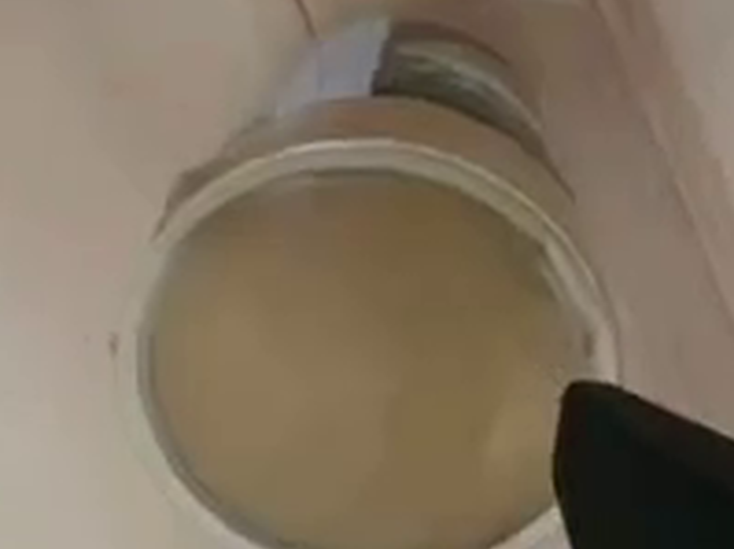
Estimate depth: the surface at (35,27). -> 9.5 inches
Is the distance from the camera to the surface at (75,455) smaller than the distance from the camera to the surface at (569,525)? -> No
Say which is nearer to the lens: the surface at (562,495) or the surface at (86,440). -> The surface at (562,495)
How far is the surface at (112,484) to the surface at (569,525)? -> 7.3 inches
